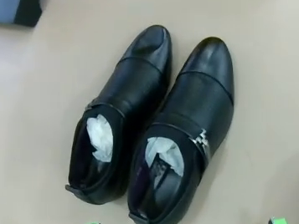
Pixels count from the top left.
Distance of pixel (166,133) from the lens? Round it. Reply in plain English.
In camera coordinates, pixel (166,133) has a depth of 34 cm.
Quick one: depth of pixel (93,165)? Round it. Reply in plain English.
The distance from the camera to pixel (93,165) is 37 cm.
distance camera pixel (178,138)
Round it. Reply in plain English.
Relative to the camera, pixel (178,138) sits at a depth of 33 cm.
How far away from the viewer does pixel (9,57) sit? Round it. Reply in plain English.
Looking through the camera, pixel (9,57) is about 59 cm away.
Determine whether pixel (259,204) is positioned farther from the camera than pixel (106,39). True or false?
false
